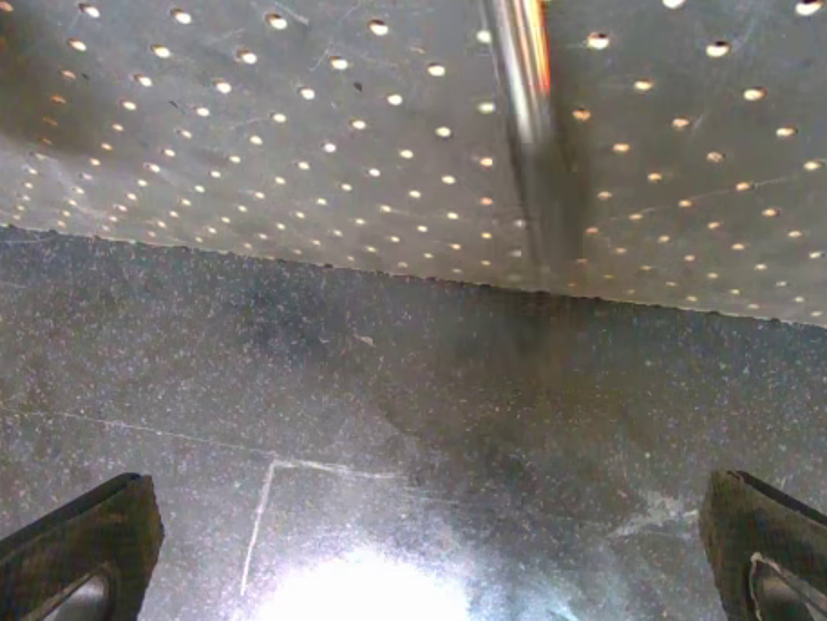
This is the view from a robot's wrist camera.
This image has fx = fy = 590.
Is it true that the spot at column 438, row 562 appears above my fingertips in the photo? No.
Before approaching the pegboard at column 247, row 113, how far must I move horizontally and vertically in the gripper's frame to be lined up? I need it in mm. 62 millimetres left / 37 millimetres up.
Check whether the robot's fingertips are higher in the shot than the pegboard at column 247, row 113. No.
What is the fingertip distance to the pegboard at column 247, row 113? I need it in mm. Approximately 142 millimetres.
